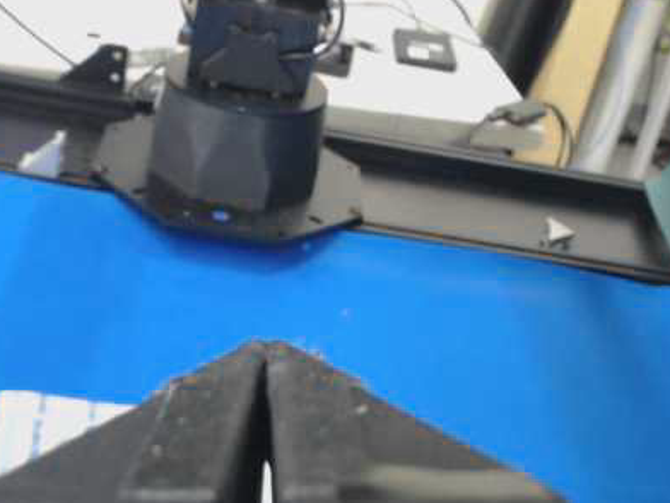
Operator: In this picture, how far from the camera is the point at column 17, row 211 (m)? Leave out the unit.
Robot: 0.724
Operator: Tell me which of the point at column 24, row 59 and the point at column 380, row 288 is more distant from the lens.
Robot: point at column 24, row 59
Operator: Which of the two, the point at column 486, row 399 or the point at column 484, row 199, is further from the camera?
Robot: point at column 484, row 199
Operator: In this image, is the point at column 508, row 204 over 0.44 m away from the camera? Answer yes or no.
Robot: yes
